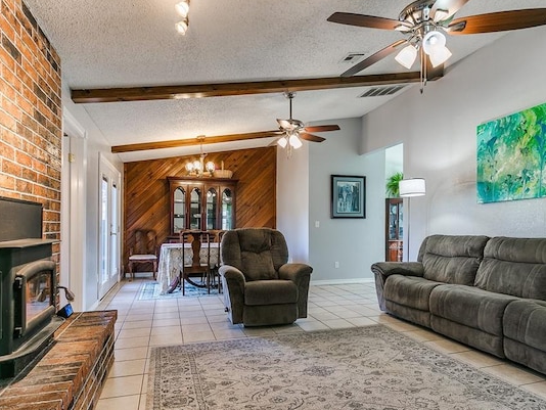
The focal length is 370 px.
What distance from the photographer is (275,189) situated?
8599mm

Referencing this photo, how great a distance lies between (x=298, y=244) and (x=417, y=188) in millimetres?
3000

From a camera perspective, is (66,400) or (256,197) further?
(256,197)

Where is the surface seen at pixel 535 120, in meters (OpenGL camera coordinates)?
(2.49, 0.81, -3.42)

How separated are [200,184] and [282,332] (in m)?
4.97

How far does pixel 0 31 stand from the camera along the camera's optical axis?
2.01 metres

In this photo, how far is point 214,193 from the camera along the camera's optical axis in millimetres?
8098

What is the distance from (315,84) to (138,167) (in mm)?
4832

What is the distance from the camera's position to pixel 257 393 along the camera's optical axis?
2301mm

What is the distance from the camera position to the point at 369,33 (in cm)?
331

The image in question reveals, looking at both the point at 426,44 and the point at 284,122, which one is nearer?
the point at 426,44

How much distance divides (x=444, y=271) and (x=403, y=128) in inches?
98.9

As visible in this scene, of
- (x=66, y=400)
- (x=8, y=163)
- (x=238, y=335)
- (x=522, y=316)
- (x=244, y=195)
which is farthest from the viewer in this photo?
(x=244, y=195)

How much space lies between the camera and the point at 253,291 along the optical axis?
12.1ft

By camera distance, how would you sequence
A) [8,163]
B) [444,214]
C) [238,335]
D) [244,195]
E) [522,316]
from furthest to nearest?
[244,195] → [444,214] → [238,335] → [522,316] → [8,163]

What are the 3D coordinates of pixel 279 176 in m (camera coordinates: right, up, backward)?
(0.16, 0.65, -8.43)

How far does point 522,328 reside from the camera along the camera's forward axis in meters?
2.53

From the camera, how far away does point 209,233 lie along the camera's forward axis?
5.90 m

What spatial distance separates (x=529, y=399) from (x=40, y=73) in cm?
380

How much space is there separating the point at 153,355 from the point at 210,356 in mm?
459

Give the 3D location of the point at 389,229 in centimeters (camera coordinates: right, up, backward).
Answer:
(251, -53, -788)

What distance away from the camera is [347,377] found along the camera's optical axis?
250 cm

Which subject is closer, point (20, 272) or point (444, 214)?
point (20, 272)
